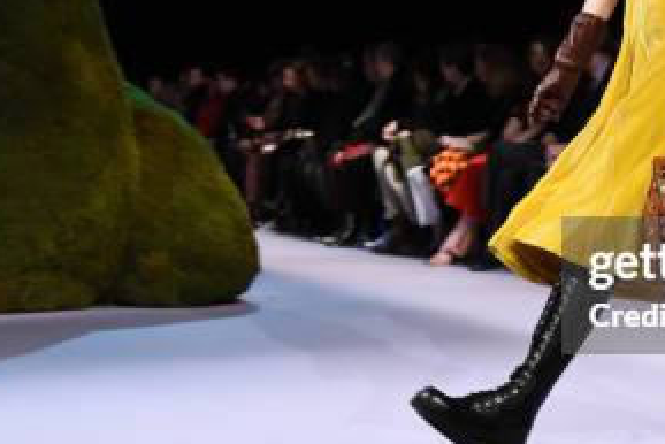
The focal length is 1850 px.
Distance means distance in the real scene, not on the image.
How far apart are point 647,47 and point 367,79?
809 cm

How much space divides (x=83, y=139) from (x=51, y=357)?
1.18 m

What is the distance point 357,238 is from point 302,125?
152cm

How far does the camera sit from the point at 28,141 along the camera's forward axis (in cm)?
598

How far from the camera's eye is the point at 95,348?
17.5ft

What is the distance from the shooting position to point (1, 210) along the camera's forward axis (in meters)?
5.88

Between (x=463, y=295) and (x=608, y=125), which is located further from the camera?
(x=463, y=295)

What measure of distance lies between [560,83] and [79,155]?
9.76 feet

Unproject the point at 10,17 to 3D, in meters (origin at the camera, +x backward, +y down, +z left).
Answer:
(-6.08, -0.67, 1.05)

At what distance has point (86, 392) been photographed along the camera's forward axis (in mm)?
4464

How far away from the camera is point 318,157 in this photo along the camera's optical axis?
11.2m

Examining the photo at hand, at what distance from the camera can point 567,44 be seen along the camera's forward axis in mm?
3376

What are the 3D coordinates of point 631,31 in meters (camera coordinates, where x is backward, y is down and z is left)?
(-3.33, -0.35, -0.54)

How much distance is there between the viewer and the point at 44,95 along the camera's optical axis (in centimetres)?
607

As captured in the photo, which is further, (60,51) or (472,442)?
(60,51)

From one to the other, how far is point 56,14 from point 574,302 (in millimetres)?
3416

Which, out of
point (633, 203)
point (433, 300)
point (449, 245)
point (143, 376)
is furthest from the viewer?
point (449, 245)

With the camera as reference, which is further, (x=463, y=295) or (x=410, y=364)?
(x=463, y=295)

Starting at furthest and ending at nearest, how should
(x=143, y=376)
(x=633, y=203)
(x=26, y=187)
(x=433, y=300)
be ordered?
(x=433, y=300)
(x=26, y=187)
(x=143, y=376)
(x=633, y=203)

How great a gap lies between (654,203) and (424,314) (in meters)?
3.43

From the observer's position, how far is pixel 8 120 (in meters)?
5.98

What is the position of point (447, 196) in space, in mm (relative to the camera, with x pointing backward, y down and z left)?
(-8762, -119, -544)

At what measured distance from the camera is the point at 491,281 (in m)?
8.01
